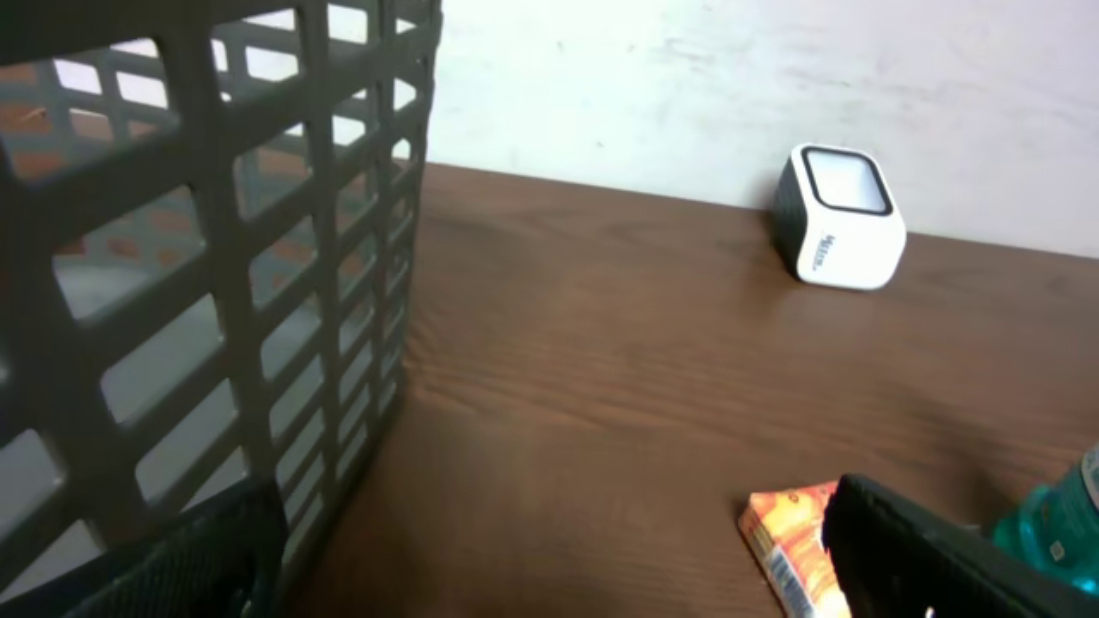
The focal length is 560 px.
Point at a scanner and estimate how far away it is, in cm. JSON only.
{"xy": [840, 218], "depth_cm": 46.3}
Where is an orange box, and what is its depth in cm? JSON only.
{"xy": [799, 541], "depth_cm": 24.6}
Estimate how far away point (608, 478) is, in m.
0.296
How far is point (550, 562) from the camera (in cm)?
25.4
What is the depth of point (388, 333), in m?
0.244
